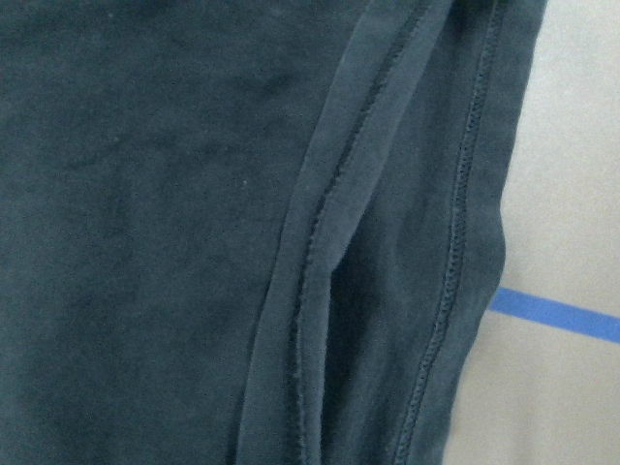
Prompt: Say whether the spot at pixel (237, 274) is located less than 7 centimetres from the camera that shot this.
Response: no

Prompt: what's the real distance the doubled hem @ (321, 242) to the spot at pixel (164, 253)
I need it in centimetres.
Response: Best guess: 5.4 centimetres.

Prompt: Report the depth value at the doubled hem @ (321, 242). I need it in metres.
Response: Estimated at 0.158 metres.

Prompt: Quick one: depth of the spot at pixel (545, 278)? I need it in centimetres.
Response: Maybe 17.7 centimetres.

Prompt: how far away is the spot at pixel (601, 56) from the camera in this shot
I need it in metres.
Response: Somewhere near 0.189 metres.

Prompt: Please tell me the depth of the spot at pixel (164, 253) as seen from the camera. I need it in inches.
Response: 6.0 inches from the camera.

